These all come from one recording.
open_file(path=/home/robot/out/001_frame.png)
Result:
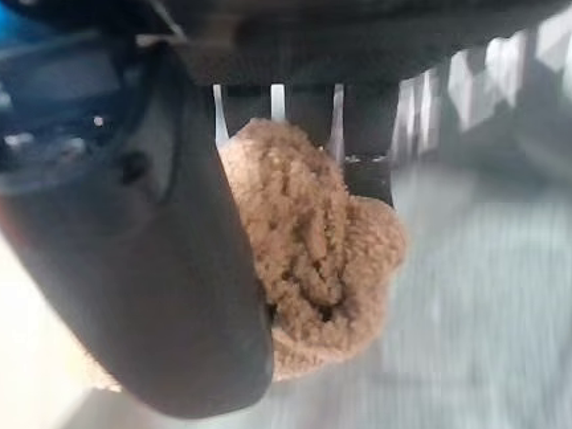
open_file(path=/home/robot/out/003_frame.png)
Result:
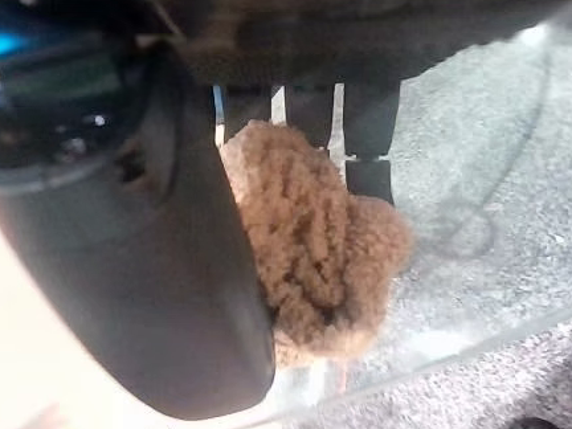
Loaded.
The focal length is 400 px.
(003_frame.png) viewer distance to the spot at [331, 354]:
90 mm
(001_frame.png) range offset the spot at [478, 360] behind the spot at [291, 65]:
76 mm
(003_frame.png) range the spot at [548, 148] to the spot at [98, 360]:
573 mm
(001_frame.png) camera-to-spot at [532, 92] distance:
151 mm
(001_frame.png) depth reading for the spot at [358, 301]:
84 mm
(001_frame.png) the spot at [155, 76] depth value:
51 mm
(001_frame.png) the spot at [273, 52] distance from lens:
59 mm
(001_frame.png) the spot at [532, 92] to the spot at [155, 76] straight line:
151 mm
